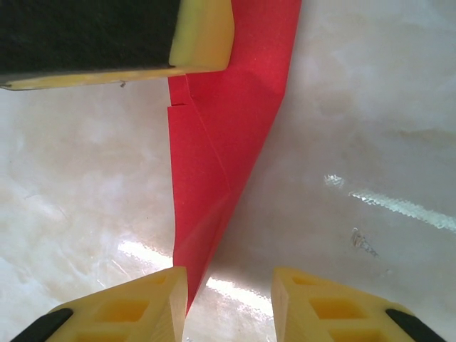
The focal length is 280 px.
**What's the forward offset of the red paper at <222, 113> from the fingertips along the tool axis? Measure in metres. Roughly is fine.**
0.04

